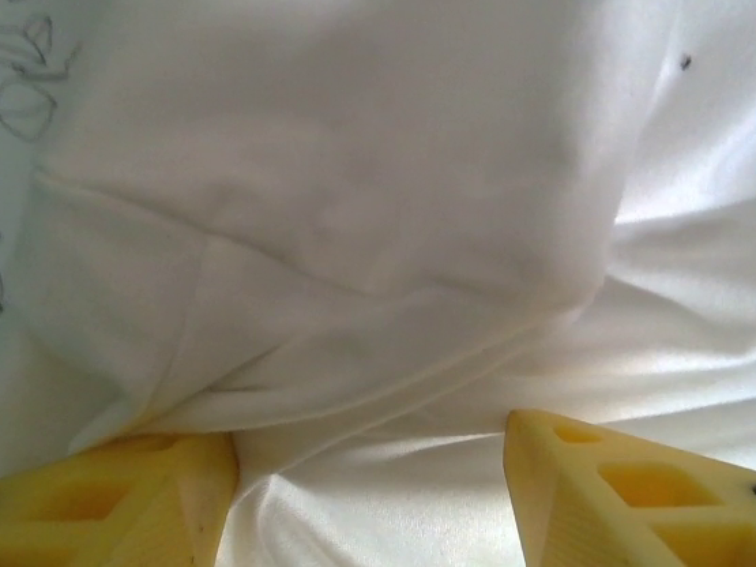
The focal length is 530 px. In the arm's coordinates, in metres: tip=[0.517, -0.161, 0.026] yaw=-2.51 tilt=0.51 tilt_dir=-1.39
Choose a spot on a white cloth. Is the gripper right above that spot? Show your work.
White cloth: at (392, 179)
Going straight down, the gripper lands at: (364, 432)
Error right in the picture ≈ 0.006 m
Error up in the picture ≈ 0.045 m
Picture right, in the arm's axes = (cos(yaw), sin(yaw)) = (cos(-2.51), sin(-2.51)) = (-0.807, -0.590)
Picture up, in the arm's axes = (-sin(yaw), cos(yaw)) = (0.590, -0.807)
Move = error right × picture right + error up × picture up = 0.006 × (-0.807, -0.590) + 0.045 × (0.590, -0.807) = (0.022, -0.040) m
Target = tip + move = (0.517, -0.161) + (0.022, -0.040) = (0.539, -0.201) m
Length of the move = √(0.022² + (-0.040)²) = 0.046 m
Lined up (within 0.02 m)? 0.046 ≥ 0.02, so no
